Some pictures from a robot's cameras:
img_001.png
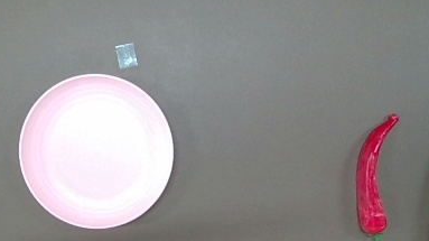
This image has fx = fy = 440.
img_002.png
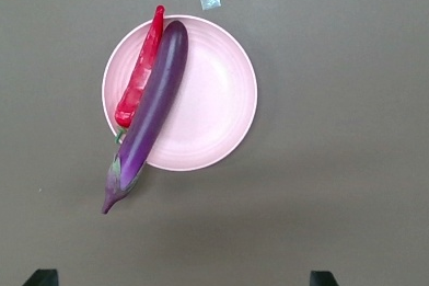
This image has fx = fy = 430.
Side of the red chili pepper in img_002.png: left.
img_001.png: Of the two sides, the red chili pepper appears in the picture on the right.
